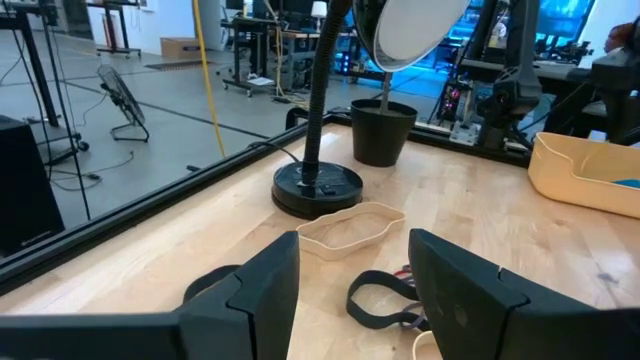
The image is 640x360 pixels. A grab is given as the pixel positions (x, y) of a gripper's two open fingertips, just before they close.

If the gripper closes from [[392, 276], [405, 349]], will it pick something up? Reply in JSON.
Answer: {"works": false, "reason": "slips"}

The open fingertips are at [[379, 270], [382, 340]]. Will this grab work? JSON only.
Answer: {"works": true}

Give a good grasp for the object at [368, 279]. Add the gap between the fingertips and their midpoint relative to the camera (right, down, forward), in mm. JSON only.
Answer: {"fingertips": [[367, 267], [393, 343]], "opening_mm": 89, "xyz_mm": [51, 107, 295]}

